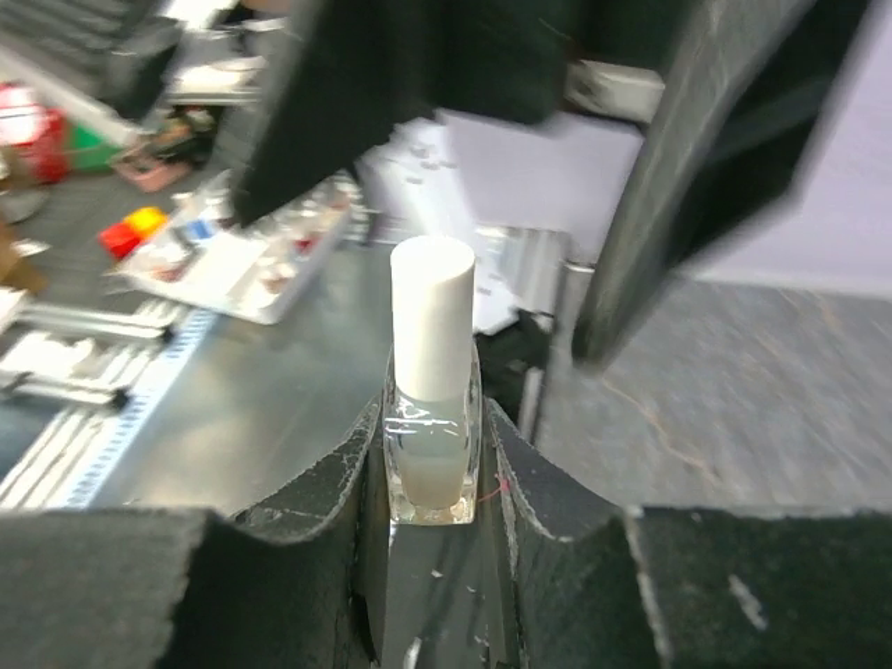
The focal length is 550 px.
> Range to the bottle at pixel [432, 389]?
10.8 cm
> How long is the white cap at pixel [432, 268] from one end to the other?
3.2 cm
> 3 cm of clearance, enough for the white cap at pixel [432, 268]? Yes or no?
yes
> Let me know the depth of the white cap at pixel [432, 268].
9.6 cm
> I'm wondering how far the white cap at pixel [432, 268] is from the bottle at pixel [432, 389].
2.5 cm
